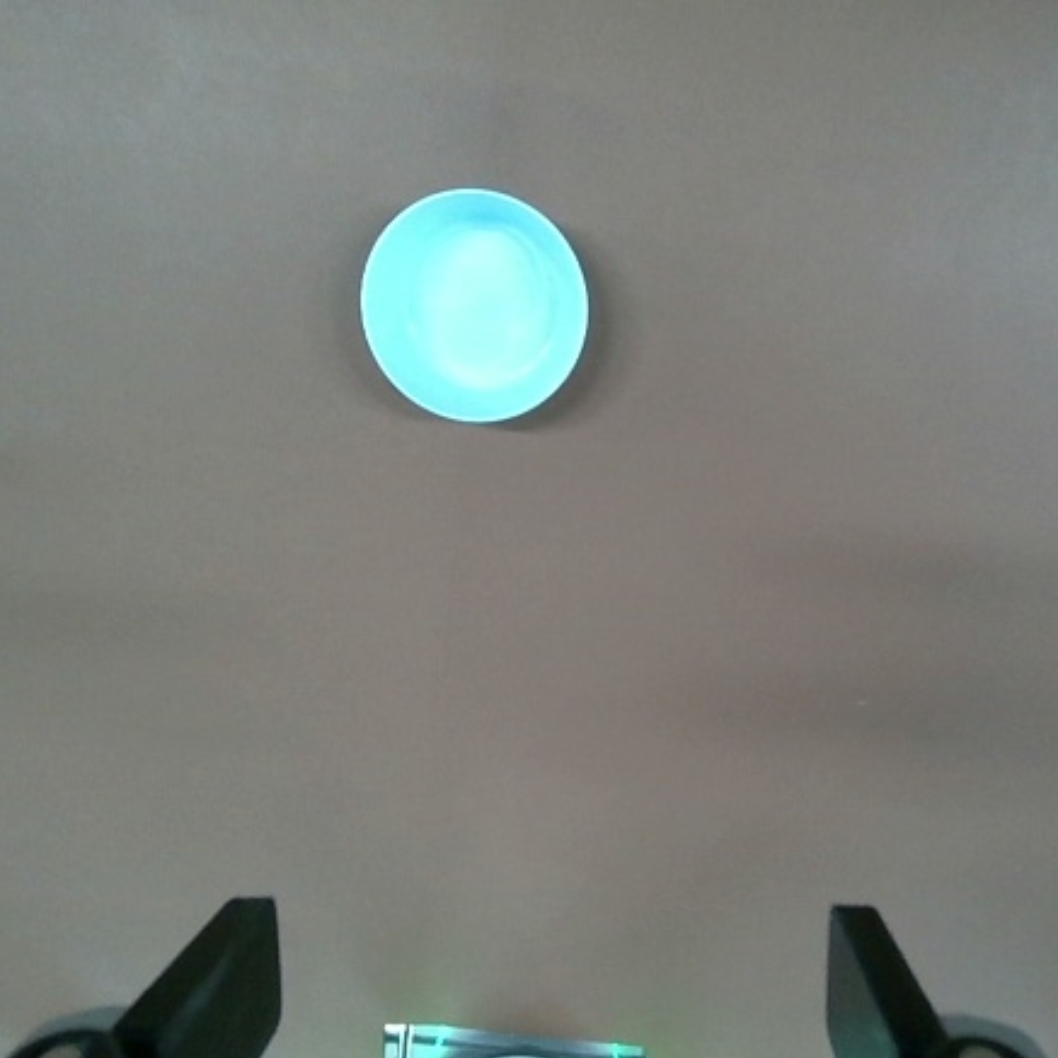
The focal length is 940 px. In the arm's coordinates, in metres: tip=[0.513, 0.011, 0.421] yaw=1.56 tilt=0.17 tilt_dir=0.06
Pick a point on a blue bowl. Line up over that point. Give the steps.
Blue bowl: pixel (475, 303)
Going straight down, the gripper lands at: (588, 487)
Error right in the picture: about -0.061 m
Error up in the picture: about 0.107 m
Picture right, in the arm's axes = (cos(yaw), sin(yaw)) = (cos(1.56), sin(1.56)) = (0.011, 1.000)
Picture up, in the arm's axes = (-sin(yaw), cos(yaw)) = (-1.000, 0.011)
Move = error right * picture right + error up * picture up = -0.061 * (0.011, 1.000) + 0.107 * (-1.000, 0.011) = (-0.108, -0.060) m
Goal = tip + move = (0.513, 0.011) + (-0.108, -0.060) = (0.405, -0.049) m
Length of the move = sqrt((-0.108)^2 + (-0.060)^2) = 0.124 m
Lined up before the move (within 0.02 m)? 0.124 >= 0.02, so no
